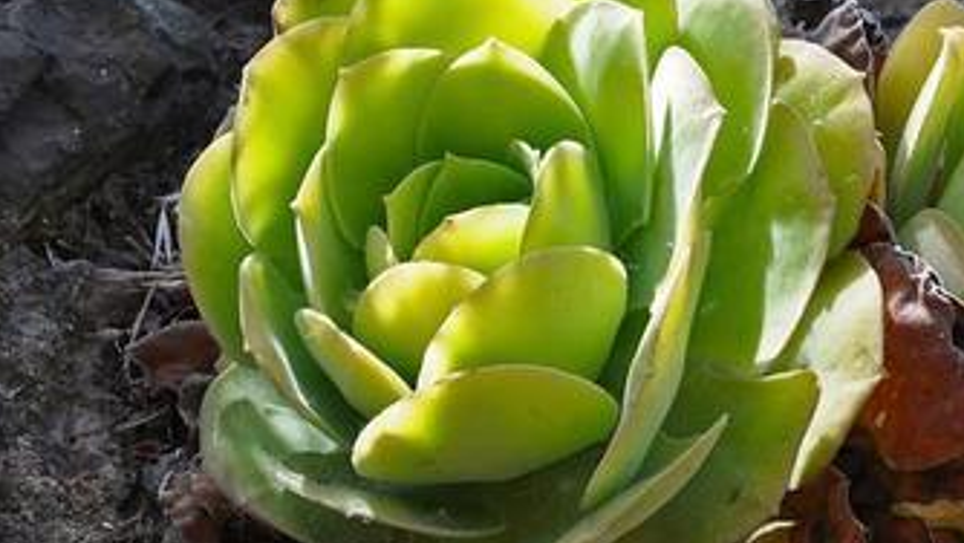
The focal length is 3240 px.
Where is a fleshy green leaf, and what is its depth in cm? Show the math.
Location: (665, 267)
Edge pixels: (607, 498), (694, 64)
Size in pixels = √((694 - 607)² + (498 - 64)²) = 443 px
True size ≈ 8.8 cm
Depth = focal length · true size / size in pixels = 3240 · 8.8 / 443 = 64.4 cm
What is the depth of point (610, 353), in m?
0.66
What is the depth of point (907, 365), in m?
0.67
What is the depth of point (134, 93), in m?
0.78
